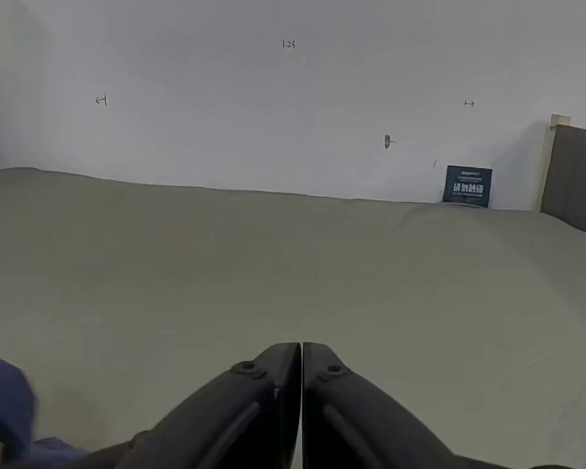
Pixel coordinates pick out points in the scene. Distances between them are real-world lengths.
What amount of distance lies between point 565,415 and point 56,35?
1.629 meters

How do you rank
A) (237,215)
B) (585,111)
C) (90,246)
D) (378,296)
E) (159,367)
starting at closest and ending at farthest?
(159,367), (378,296), (90,246), (237,215), (585,111)

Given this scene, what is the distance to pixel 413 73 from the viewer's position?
1.025 m

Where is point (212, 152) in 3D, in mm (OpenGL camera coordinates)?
(-261, 261, -1137)

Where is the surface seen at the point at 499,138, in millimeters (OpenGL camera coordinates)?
(707, 310, -1088)

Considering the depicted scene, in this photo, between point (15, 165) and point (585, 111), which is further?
point (15, 165)

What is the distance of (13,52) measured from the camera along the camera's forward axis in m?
1.013

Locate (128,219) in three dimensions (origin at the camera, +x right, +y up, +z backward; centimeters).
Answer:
(-39.0, 2.9, -81.3)

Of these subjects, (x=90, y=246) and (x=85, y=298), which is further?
(x=90, y=246)

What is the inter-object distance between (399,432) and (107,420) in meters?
0.359

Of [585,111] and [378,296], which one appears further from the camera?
[585,111]

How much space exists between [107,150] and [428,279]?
109.0cm

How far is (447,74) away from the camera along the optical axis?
1.022m

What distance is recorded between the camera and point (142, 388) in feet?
1.202

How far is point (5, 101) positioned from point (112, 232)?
963 mm

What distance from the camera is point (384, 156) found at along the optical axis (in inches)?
44.38

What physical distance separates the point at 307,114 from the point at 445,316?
774mm

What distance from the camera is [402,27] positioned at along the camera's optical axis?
0.973m

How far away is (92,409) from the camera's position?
0.323m

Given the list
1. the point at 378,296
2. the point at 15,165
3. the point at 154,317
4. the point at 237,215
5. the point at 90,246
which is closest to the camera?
the point at 154,317

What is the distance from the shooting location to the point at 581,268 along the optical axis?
2.069 ft

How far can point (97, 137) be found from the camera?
3.707ft

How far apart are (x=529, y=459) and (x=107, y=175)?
1340 mm
